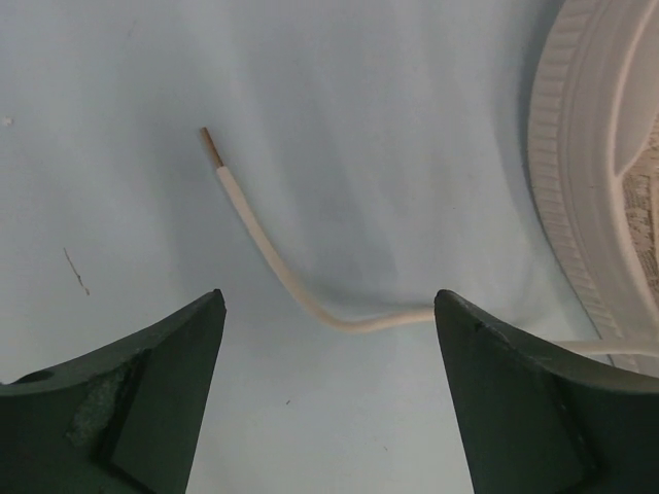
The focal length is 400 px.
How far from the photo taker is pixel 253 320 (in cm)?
19.7

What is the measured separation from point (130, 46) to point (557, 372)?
0.193 meters

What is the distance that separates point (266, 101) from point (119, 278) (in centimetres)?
11.2

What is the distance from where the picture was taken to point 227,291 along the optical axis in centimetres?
19.4

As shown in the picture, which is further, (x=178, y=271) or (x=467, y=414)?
(x=178, y=271)

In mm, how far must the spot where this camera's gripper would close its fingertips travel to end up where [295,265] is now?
43

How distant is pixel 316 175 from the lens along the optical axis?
0.581 ft

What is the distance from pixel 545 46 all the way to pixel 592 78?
31 mm

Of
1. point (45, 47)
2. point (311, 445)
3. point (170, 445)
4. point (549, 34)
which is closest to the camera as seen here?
point (170, 445)

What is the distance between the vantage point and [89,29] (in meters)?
0.169

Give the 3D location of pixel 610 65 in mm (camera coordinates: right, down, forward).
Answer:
(84, -56, 120)

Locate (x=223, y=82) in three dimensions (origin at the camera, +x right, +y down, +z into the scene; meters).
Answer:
(-0.046, -0.071, 0.170)

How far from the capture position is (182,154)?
179 mm

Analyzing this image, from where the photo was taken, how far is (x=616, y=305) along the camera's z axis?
150 millimetres

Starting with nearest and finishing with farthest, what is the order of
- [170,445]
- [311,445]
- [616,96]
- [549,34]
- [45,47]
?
1. [170,445]
2. [616,96]
3. [549,34]
4. [45,47]
5. [311,445]

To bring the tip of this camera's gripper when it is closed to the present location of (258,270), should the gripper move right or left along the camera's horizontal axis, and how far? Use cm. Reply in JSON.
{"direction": "left", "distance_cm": 3.3}

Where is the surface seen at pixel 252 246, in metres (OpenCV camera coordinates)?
(-0.037, -0.002, 0.188)

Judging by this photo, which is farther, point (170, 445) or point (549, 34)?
point (549, 34)

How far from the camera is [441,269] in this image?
0.183 meters

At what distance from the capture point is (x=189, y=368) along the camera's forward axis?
0.112 meters

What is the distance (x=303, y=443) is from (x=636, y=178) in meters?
0.189

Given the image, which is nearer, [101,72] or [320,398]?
[101,72]

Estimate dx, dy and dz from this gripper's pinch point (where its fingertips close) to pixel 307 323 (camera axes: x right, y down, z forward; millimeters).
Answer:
(-11, 18, 46)

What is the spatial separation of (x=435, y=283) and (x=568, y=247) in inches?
2.22

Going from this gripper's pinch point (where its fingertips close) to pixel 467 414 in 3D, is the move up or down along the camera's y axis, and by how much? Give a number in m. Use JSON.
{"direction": "down", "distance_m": 0.029}

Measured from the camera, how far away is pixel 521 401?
81 millimetres

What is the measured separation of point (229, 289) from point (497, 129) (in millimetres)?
140
